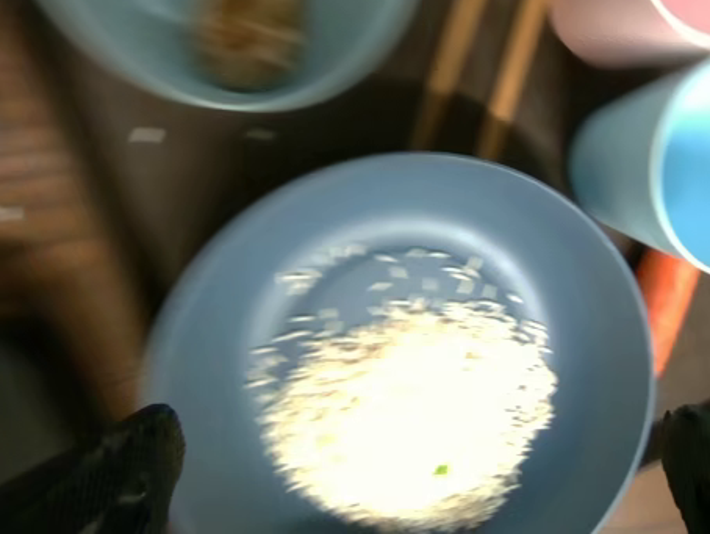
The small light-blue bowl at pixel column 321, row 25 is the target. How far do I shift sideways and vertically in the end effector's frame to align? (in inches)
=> Left by 1.6 inches / up by 2.6 inches
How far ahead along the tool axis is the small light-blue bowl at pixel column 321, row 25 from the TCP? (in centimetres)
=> Approximately 14.7 centimetres
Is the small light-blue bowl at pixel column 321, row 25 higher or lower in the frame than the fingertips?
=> Higher
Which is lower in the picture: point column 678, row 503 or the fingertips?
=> Point column 678, row 503
